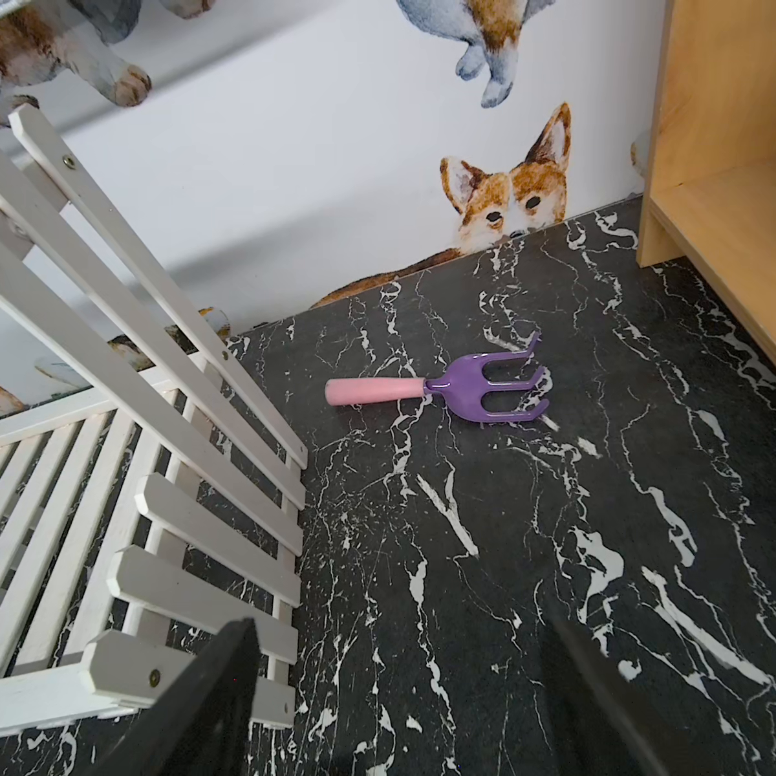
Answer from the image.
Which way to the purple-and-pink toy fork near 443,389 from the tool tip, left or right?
From what I can see, right.
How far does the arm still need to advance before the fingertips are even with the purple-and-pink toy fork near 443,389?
About 30.0cm, forward only.
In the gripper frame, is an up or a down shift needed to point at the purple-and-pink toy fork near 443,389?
Move the gripper down.
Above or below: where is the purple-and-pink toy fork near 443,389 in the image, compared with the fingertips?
In the image, the purple-and-pink toy fork near 443,389 is above the fingertips.
